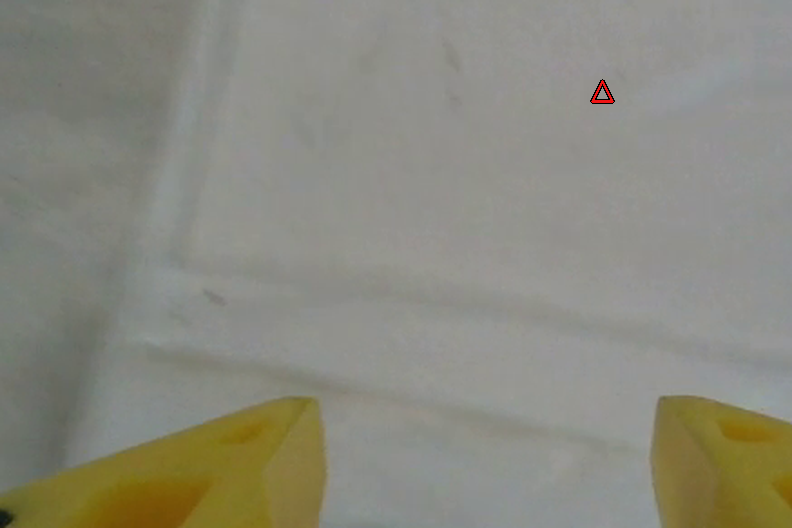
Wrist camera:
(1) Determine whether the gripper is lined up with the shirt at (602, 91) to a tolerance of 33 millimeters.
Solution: No
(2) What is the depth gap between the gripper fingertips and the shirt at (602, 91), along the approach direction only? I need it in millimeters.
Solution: 229 millimeters
